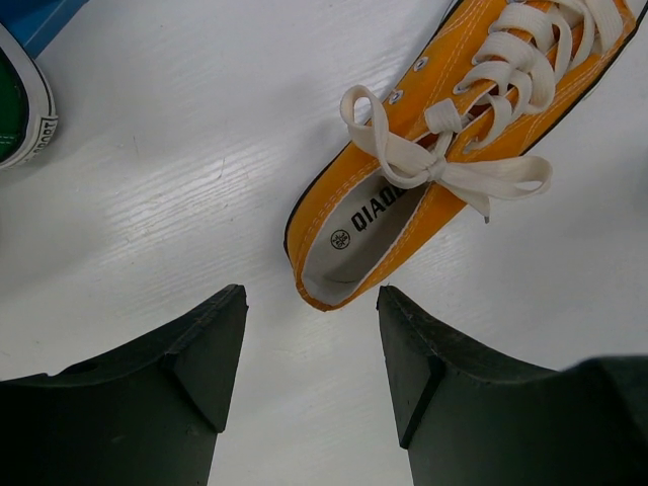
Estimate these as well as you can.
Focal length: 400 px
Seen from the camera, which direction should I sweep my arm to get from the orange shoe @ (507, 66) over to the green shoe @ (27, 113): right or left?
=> Left
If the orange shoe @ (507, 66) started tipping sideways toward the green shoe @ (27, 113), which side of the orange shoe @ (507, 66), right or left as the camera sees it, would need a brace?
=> Left
